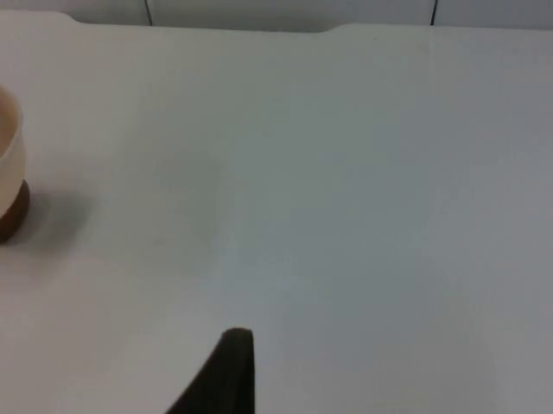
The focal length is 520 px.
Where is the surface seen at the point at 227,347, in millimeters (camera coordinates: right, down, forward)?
(-10, 25, 105)

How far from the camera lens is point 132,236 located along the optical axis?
0.50m

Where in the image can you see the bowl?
(7, 142)

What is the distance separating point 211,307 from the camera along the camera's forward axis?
0.45m

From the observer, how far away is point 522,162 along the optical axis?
54.2 centimetres

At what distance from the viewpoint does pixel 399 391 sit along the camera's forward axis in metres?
0.39

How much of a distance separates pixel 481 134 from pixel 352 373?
315 mm

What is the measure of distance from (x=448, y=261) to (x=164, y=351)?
0.26 metres

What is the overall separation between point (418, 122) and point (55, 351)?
1.415 ft

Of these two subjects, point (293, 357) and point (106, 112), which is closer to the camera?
point (293, 357)

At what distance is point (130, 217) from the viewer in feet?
1.70

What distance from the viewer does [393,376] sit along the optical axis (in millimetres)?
402

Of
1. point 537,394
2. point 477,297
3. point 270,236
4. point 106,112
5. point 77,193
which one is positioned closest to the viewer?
point 537,394

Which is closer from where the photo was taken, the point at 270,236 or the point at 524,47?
the point at 270,236

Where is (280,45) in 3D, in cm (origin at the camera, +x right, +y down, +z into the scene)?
(0.7, -23.6, 70.3)

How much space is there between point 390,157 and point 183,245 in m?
0.23

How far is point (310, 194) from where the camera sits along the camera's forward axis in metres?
0.53

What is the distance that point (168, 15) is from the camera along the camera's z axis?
2.491 feet
